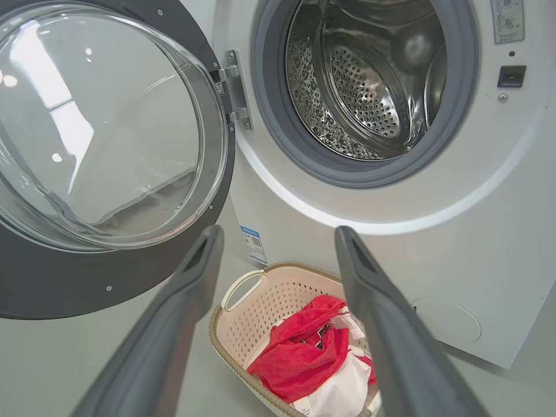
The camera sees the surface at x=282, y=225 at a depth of 63.8 centimetres.
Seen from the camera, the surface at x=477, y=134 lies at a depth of 33.4 centimetres.
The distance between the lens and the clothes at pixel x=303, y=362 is 44.7 centimetres.
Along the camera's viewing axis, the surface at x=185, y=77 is 36.7 centimetres out.
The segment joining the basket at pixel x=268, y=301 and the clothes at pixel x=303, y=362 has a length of 17.7 centimetres.
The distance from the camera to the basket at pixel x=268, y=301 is 60.7 centimetres.
